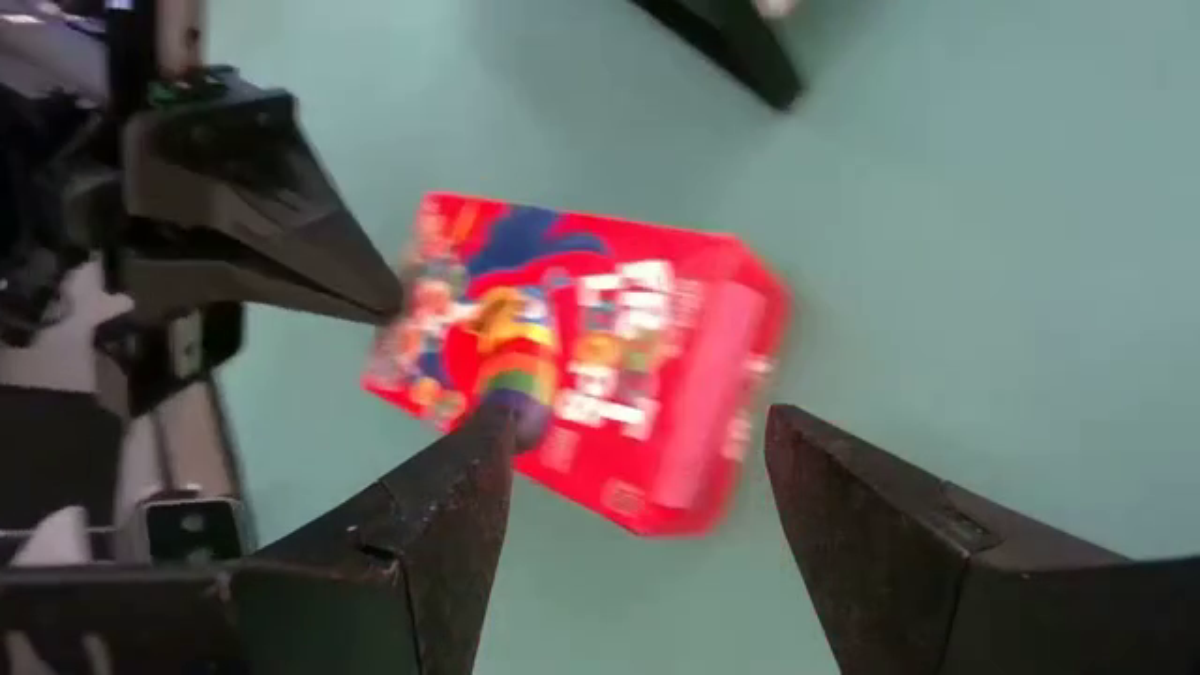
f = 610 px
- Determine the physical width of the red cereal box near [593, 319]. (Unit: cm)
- About 7.3 centimetres, judging by the image.
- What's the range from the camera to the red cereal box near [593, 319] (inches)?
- Maybe 6.5 inches.
